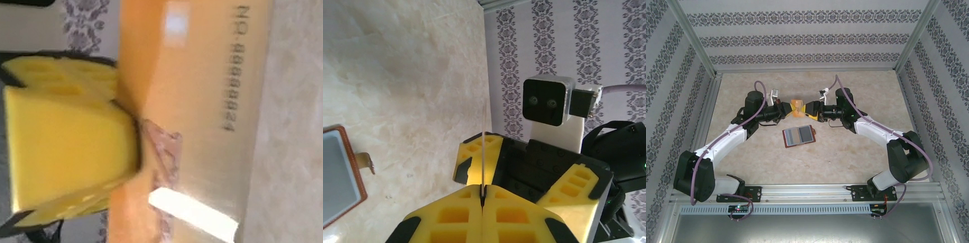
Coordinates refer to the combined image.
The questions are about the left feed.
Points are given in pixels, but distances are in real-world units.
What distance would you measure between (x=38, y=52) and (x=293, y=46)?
345 mm

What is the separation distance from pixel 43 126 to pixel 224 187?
55 millimetres

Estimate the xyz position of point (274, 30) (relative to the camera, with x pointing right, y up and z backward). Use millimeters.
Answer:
(132, 107, -504)

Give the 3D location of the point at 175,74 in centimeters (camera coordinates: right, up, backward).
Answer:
(0.3, 1.1, -10.2)

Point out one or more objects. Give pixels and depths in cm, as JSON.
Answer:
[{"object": "card", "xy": [191, 115], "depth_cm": 9.8}]

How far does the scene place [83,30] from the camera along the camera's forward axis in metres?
0.67

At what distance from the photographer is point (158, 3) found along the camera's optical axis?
0.345ft

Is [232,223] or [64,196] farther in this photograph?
[64,196]

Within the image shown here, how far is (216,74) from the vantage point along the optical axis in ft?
0.29

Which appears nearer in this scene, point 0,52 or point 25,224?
point 25,224

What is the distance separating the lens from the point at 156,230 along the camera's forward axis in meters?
0.11

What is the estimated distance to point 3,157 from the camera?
129 mm

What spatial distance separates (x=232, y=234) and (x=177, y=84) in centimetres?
3.5

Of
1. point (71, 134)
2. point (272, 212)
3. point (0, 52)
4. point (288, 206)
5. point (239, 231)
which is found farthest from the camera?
point (272, 212)

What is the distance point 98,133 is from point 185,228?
0.111ft

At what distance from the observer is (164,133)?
4.21 inches

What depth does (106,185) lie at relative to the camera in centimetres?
11.8

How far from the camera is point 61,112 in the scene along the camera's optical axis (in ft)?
0.39
